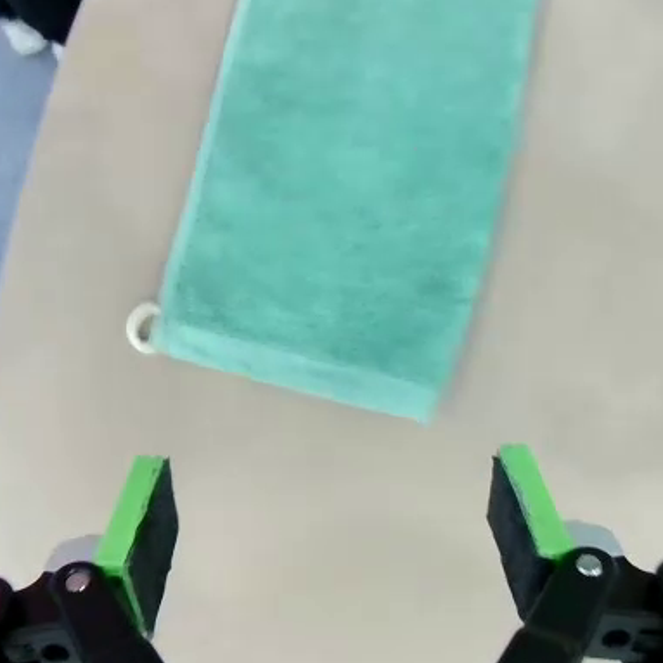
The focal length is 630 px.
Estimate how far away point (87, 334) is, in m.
0.374
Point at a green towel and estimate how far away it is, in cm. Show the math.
Position in the image: (328, 262)
Edge pixels: (217, 86), (508, 163)
Size in pixels = sqrt((508 - 217)^2 + (163 - 86)^2) = 301 px
Physical size ≈ 18.2 cm
Depth = focal length * physical size / size in pixels = 630 * 18.2 / 301 = 38.1 cm
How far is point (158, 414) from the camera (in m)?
0.377
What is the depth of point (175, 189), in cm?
36.8
